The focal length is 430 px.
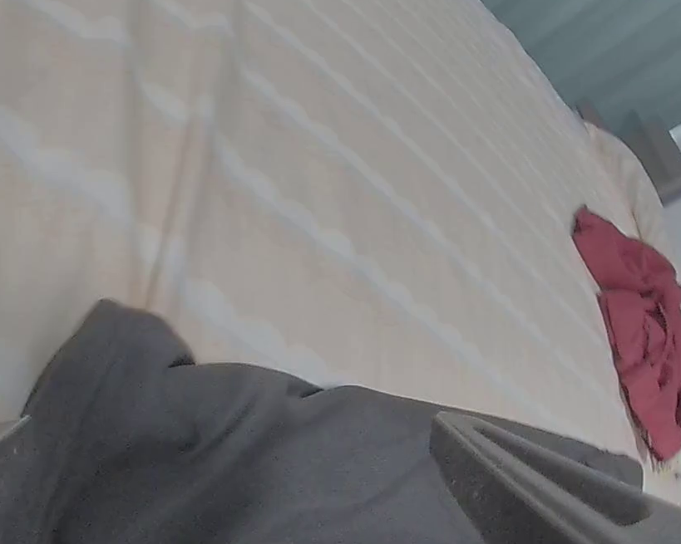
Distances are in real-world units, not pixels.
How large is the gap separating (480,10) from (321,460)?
1.170m

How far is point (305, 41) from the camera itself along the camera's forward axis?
0.325 metres

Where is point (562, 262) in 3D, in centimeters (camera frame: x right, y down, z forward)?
(30.2, -0.7, 57.8)

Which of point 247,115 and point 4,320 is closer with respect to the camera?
point 4,320

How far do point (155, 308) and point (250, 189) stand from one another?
89 millimetres

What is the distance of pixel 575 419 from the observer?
44.8 cm

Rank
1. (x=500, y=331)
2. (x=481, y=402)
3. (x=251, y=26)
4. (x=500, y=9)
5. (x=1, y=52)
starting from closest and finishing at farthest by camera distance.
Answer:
(x=1, y=52) → (x=251, y=26) → (x=481, y=402) → (x=500, y=331) → (x=500, y=9)

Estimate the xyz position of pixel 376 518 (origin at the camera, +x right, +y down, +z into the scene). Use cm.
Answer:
(2.1, 11.6, 19.7)

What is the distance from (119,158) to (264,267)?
88 millimetres

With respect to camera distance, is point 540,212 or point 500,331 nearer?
point 500,331

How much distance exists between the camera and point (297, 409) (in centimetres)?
18.6

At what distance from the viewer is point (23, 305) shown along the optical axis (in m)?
0.125

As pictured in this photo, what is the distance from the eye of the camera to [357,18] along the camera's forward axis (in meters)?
0.419

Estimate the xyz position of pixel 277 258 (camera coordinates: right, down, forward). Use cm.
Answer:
(-3.2, -0.7, 22.3)

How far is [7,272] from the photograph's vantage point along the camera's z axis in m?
0.124

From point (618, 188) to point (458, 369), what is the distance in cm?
124.8

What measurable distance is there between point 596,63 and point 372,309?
1806mm

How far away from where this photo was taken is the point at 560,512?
64 mm

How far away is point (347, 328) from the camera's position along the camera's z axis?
0.243m

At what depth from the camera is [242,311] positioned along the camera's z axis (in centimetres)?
19.7

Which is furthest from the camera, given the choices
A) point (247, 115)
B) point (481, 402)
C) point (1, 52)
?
point (481, 402)

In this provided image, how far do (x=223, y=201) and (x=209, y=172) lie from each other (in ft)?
0.055

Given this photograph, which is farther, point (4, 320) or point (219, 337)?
point (219, 337)
